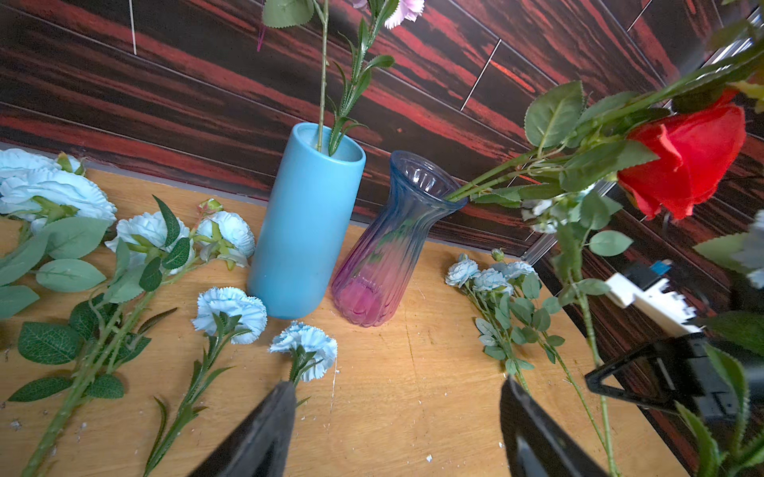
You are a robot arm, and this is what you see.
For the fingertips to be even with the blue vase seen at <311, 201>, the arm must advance 7.0 in.
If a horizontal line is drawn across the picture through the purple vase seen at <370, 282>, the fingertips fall below it.
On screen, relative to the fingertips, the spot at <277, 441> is lower.
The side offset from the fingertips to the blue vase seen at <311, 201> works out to 2.9 in left.
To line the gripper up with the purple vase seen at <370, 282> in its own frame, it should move 1.0 in left and 4.3 in down.
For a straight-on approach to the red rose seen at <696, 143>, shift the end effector 6.9 in right and 2.6 in up.
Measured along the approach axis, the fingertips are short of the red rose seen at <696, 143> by 3.9 in.
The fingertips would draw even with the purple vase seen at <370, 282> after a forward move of 8.7 in.
